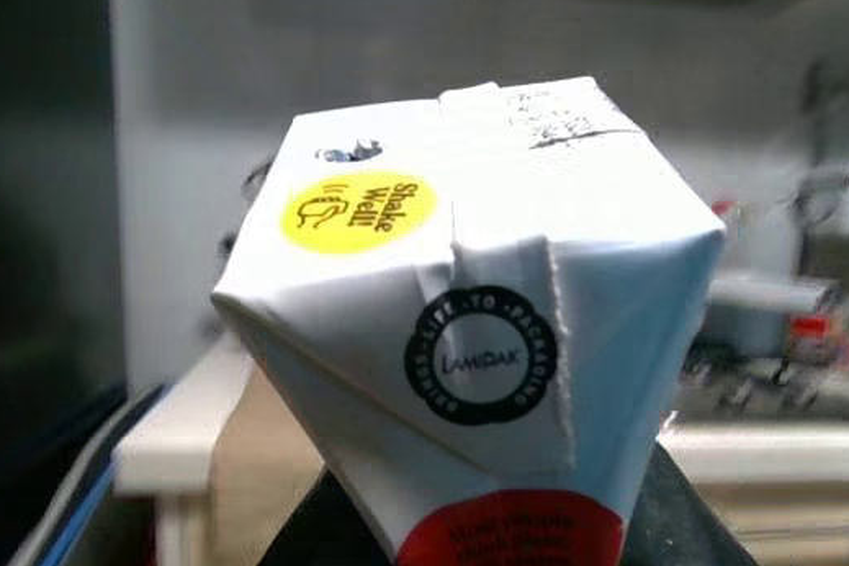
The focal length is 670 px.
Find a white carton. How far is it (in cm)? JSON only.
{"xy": [468, 301], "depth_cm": 5.5}
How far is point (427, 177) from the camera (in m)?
0.065
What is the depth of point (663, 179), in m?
0.062
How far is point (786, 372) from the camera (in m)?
0.892
